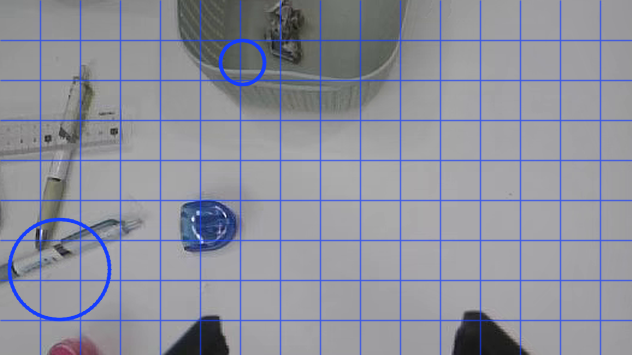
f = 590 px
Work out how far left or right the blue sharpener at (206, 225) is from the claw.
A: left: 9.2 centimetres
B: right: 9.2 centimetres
A
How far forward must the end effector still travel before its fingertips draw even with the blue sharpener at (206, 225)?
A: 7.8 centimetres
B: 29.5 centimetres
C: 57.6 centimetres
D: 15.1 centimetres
B
